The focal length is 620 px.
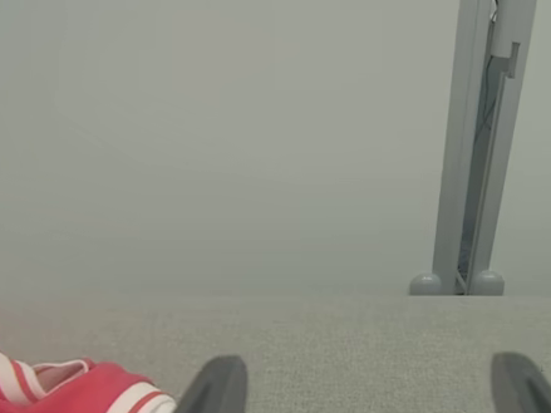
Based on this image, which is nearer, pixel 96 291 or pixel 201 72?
pixel 201 72

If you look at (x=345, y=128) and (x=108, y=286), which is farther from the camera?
(x=108, y=286)

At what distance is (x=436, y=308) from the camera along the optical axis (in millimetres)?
431

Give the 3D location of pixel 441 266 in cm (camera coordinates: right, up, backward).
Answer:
(20.2, -7.0, -73.2)

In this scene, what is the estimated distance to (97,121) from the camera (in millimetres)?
712

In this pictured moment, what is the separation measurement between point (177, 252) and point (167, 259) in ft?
0.050

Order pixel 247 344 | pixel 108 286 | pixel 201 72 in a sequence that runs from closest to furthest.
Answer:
1. pixel 247 344
2. pixel 201 72
3. pixel 108 286

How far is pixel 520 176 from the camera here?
688mm

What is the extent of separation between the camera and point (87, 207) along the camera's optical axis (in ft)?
2.464

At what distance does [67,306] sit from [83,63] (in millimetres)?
317

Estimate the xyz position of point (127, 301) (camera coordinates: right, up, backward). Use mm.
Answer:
(-105, -69, -462)

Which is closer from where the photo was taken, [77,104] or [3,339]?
[3,339]

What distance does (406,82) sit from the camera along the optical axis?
65.5 centimetres

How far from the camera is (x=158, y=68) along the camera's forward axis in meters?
0.683

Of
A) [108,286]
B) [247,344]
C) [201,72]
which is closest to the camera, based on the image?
[247,344]

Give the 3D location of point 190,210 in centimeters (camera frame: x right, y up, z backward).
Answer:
(-9.4, -0.6, -73.8)

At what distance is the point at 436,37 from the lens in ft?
2.084

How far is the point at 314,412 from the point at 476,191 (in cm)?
46.0

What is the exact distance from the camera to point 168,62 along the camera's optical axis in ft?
2.225

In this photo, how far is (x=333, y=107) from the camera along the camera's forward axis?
673 mm

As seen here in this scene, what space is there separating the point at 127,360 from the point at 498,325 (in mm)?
244

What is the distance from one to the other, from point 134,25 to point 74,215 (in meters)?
0.225

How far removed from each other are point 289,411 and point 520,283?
507mm
